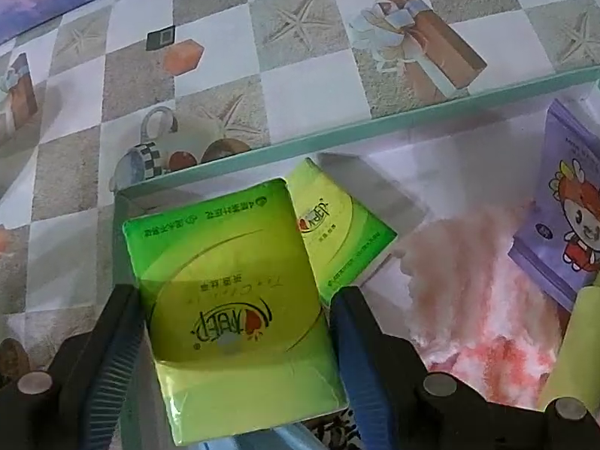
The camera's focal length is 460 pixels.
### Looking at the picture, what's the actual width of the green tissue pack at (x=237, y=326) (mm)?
44 millimeters

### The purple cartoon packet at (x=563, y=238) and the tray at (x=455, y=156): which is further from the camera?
The tray is the farther one.

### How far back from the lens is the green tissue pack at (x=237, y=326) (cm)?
That's 11.0 centimeters.

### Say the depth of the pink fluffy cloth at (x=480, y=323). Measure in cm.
The pink fluffy cloth at (x=480, y=323) sits about 16.1 centimeters away.

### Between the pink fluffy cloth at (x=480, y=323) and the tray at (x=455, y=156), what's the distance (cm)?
They're about 10.0 centimeters apart.

